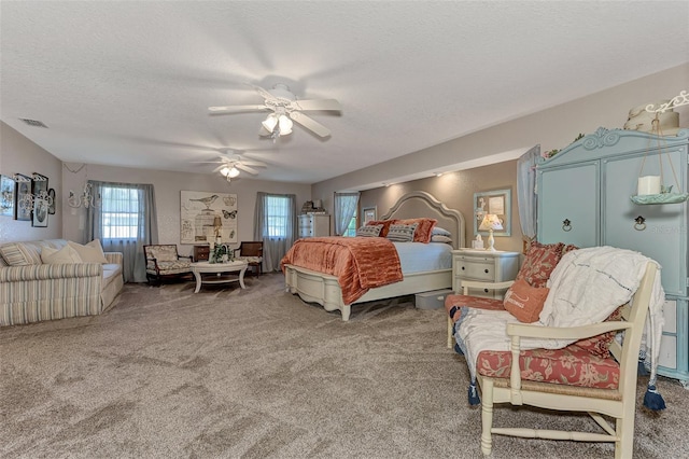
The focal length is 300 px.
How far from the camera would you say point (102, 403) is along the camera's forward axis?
193 centimetres

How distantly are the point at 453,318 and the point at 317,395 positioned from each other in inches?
45.6

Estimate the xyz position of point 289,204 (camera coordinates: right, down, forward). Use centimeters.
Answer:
(-151, -69, 826)

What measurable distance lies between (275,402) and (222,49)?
2.46 m

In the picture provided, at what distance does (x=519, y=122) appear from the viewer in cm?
355

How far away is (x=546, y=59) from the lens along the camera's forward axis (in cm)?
235

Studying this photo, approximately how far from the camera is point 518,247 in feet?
13.7

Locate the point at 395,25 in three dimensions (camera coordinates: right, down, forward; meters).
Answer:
(0.33, -1.31, 1.95)

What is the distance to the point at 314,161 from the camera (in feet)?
18.9

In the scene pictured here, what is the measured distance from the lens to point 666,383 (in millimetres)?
2205

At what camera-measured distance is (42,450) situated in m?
1.52

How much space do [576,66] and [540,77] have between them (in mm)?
247

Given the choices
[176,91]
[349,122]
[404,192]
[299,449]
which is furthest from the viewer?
[404,192]

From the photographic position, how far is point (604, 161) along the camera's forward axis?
93.7 inches

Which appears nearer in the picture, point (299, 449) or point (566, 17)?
point (299, 449)

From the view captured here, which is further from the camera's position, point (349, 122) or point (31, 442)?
point (349, 122)

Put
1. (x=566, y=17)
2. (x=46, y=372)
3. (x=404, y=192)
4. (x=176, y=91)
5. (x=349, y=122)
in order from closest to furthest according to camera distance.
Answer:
(x=566, y=17)
(x=46, y=372)
(x=176, y=91)
(x=349, y=122)
(x=404, y=192)

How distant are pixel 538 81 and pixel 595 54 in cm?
45

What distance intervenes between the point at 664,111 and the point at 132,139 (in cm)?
587

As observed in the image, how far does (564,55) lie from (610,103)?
96 centimetres

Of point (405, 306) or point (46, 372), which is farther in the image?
point (405, 306)

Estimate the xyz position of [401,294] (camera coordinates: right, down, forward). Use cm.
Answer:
(78, 90, 417)

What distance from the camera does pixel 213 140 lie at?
4441 mm
